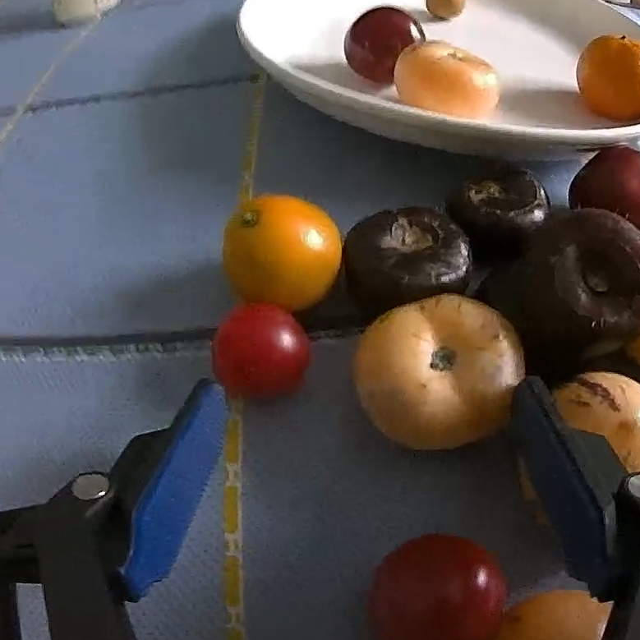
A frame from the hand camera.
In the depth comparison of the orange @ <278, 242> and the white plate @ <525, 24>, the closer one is the orange.
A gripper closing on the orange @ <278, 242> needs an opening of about 3.6 cm.
